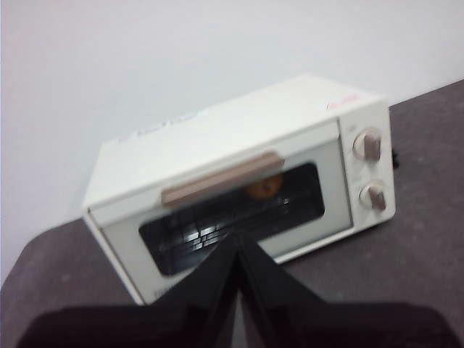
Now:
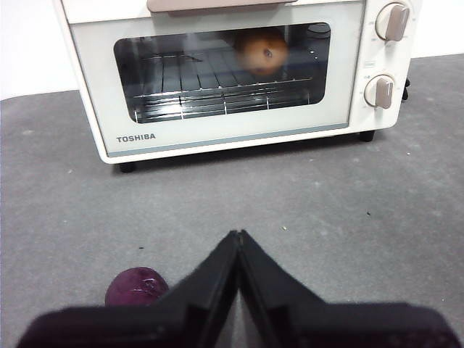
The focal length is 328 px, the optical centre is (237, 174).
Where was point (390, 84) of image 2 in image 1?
[380, 192]
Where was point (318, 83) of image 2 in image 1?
[317, 201]
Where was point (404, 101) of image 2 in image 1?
[396, 169]
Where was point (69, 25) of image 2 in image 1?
[100, 229]
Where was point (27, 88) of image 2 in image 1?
[52, 221]
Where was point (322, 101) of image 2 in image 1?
[325, 214]
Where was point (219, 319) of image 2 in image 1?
on the gripper
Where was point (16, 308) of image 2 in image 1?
out of view
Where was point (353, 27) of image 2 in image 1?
[335, 157]
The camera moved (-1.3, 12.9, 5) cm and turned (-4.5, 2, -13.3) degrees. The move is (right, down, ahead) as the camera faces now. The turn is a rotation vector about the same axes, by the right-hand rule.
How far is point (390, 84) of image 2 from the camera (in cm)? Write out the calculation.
Same point in image 1: (380, 192)
Lens distortion: small
Corrected for the turn = (380, 192) rotated by (4.5, -2, 13.3) degrees = (361, 197)
Parallax in y = 197 - 84 = 113 px
Pixels from centre = 197 - 174 = 23 px
Depth = (focal length × move down - pixels from centre × move ahead) / parallax = (328 × 12.9 - 23 × 5) / 113 = (4231.2 - 115) / 113 = 4116.2 / 113 = 36.4 cm
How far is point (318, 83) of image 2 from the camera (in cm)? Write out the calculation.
Same point in image 1: (317, 201)
Lens distortion: small
Corrected for the turn = (317, 201) rotated by (4.5, -2, 13.3) degrees = (299, 191)
Parallax in y = 191 - 83 = 108 px
Pixels from centre = 191 - 174 = 17 px
Depth = (focal length × move down - pixels from centre × move ahead) / parallax = (328 × 12.9 - 17 × 5) / 108 = (4231.2 - 85) / 108 = 4146.2 / 108 = 38.4 cm
